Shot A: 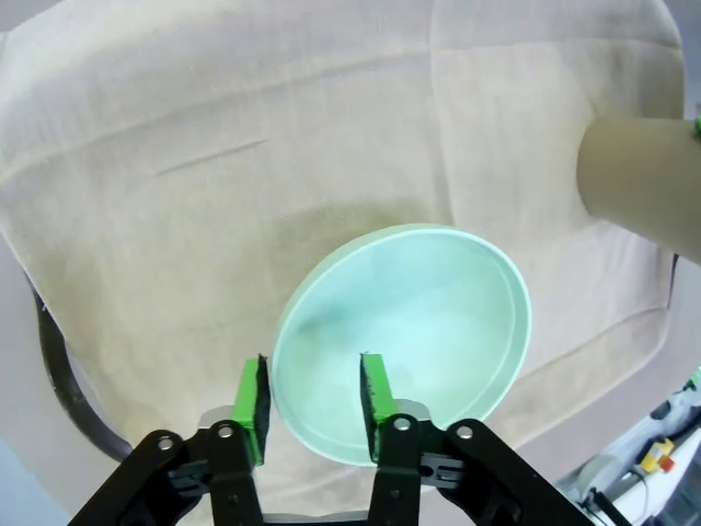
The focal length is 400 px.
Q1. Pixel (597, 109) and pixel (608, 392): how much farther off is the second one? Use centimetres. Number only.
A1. 11.1

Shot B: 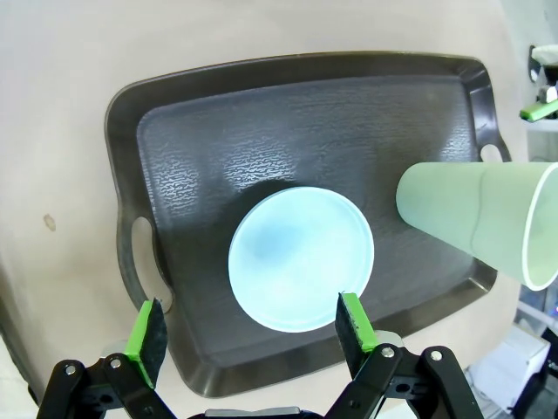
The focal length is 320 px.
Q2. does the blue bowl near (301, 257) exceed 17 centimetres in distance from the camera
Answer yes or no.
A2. yes

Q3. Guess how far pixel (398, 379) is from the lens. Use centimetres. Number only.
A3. 8.8

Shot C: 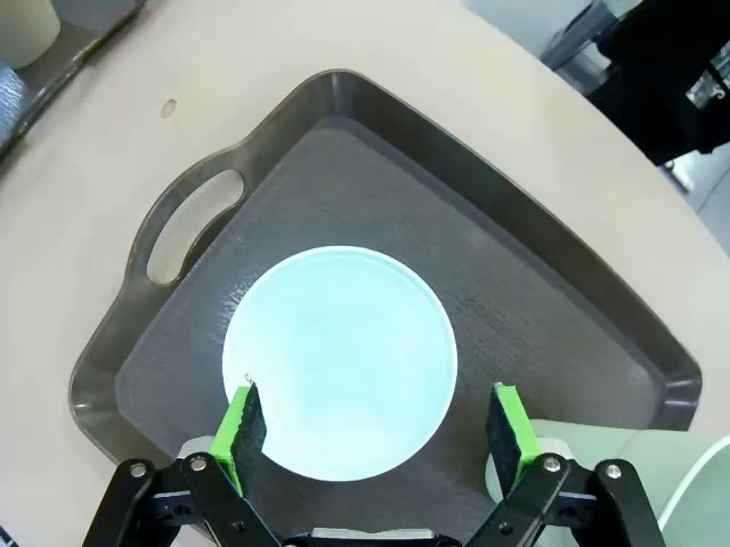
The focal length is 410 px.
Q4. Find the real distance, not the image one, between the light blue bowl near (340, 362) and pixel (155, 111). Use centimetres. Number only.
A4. 22.7

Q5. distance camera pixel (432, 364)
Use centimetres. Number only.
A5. 19.6

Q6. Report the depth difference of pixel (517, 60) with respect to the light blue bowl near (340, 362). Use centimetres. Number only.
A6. 11.6

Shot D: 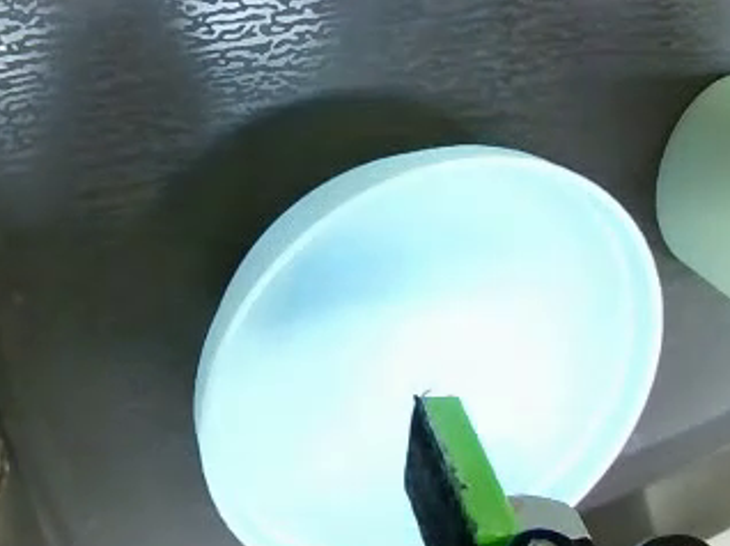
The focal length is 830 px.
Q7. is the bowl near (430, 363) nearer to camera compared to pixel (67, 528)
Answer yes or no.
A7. yes

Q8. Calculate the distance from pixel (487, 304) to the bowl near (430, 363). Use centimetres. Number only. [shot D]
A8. 1.8

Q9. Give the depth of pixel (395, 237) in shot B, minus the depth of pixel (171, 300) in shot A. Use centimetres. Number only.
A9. 13.1

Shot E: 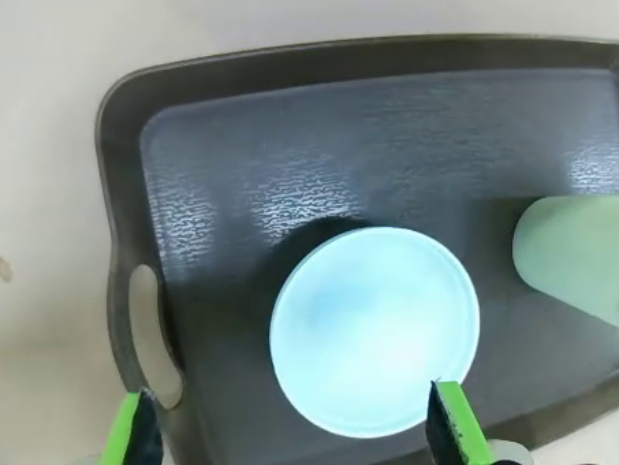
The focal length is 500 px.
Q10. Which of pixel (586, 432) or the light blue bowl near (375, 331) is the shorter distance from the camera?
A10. light blue bowl near (375, 331)

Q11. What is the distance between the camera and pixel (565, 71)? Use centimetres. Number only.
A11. 31.5

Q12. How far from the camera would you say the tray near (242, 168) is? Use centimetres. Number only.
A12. 27.8

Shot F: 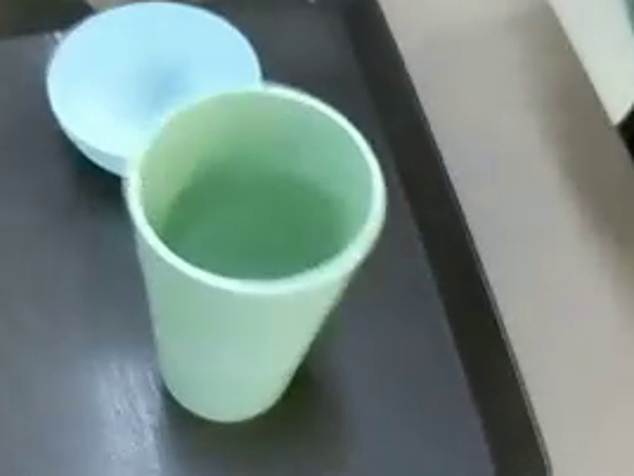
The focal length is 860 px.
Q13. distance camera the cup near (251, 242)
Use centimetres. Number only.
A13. 38.6

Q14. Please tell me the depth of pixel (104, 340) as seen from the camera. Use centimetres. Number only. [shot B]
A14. 26.2

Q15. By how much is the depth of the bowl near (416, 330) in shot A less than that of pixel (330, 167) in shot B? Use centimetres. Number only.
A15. 9.1

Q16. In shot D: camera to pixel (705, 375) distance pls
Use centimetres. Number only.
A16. 29.7

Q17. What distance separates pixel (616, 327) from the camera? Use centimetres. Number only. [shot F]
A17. 47.7

